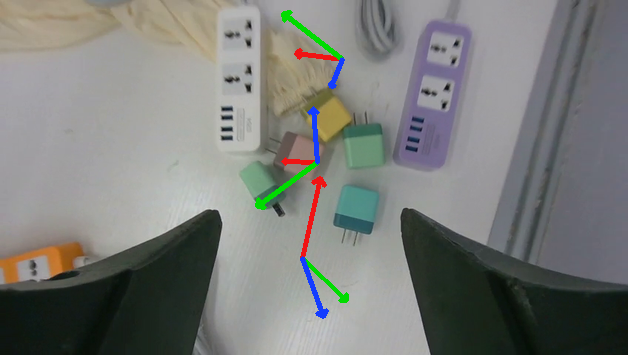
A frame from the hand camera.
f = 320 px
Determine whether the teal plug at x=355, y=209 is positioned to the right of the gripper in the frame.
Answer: Yes
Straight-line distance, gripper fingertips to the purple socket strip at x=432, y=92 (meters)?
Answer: 0.249 m
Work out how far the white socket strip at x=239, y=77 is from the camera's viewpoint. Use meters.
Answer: 0.340 m
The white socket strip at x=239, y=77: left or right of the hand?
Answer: Left
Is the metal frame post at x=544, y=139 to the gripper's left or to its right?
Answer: Right
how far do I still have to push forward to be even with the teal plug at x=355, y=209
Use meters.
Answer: 0.103 m
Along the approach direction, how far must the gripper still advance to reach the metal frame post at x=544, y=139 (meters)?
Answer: 0.185 m
